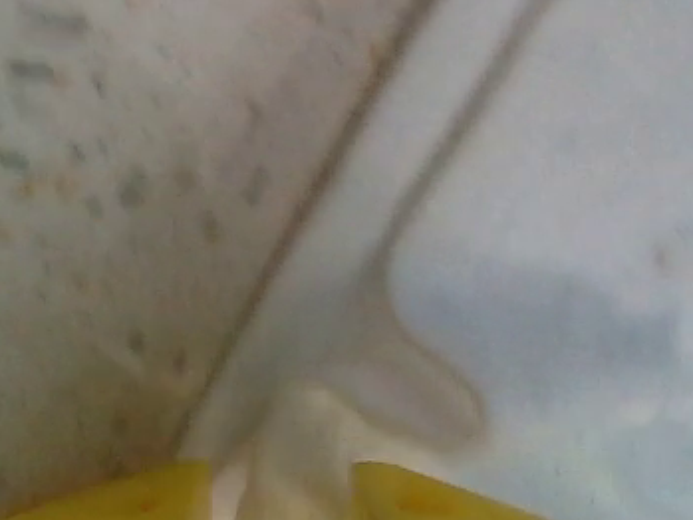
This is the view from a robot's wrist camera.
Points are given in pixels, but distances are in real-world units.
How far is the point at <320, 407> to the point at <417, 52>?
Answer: 0.051 metres
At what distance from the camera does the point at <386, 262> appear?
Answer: 0.097 metres
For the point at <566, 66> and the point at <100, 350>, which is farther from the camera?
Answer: The point at <566, 66>
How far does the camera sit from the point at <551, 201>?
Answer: 0.114 metres
